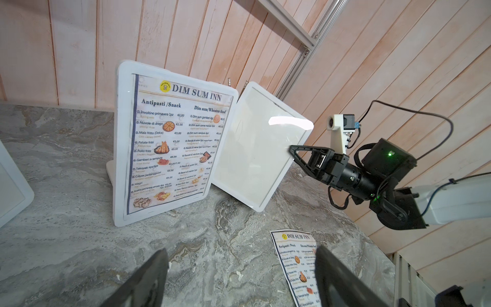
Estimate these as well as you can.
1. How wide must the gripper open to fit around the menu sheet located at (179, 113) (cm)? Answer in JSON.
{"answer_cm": 13.4}
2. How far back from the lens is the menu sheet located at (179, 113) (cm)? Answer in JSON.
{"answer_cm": 23.2}
